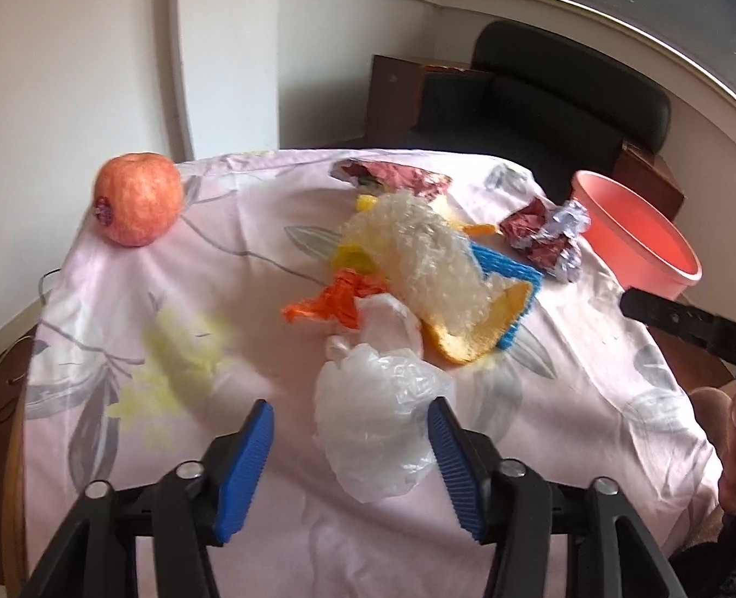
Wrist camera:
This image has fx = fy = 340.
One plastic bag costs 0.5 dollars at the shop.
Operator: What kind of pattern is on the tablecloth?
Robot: It has a print of leaves and flowers.
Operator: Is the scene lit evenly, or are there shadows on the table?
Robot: The light is soft, with some gentle shadows on the tablecloth.
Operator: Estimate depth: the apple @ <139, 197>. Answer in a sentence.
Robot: The apple @ <139, 197> is at a depth of 201 millimetres.
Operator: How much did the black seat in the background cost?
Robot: The photo can't tell.
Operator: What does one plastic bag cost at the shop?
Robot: 0.5 dollars
